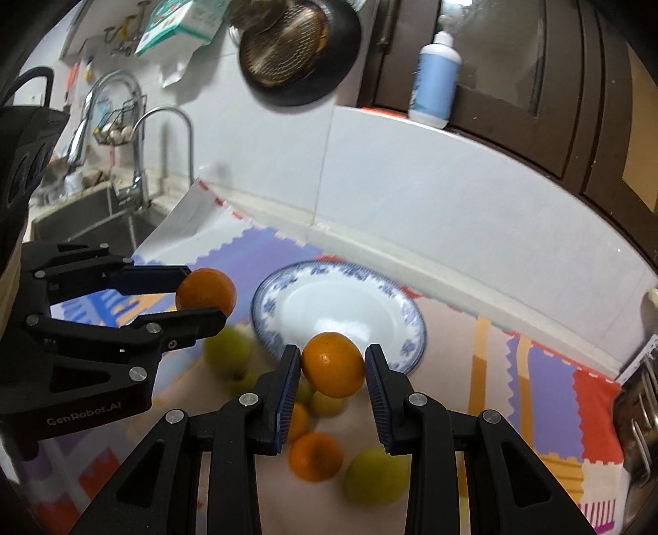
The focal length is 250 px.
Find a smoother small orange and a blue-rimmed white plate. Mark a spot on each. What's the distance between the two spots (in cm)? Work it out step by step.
Smoother small orange: pixel (206, 287), depth: about 13.0 cm
Blue-rimmed white plate: pixel (304, 299), depth: about 33.3 cm
Difference in the image plane: about 4.0 cm
Depth difference = 33.3 - 13.0 = 20.3 cm
Total distance = sqrt(difference in the image plane^2 + depth difference^2) = sqrt(4.0^2 + 20.3^2) = 20.7 cm
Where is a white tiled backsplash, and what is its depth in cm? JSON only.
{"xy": [451, 201], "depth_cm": 31.3}
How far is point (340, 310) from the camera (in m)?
0.330
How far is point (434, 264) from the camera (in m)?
0.369
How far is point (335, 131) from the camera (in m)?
0.334
